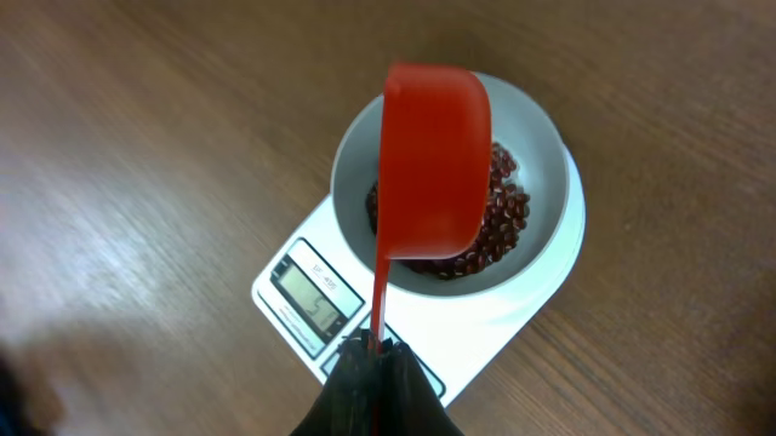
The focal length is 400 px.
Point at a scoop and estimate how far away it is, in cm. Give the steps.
Pixel: (434, 137)
Edges: (380, 206), (483, 212)
Span in the image = √((483 - 380)² + (212 - 206)²) = 103 px
Real span ≈ 2.6 cm
Depth = focal length × real span / span in the image = 400 × 2.6 / 103 = 10.1 cm
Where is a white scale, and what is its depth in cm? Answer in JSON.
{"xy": [313, 282], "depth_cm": 27.7}
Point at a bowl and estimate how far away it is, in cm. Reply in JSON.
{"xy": [526, 135], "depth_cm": 21.5}
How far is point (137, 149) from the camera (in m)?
0.37
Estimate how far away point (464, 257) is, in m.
0.23
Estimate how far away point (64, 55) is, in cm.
41.9
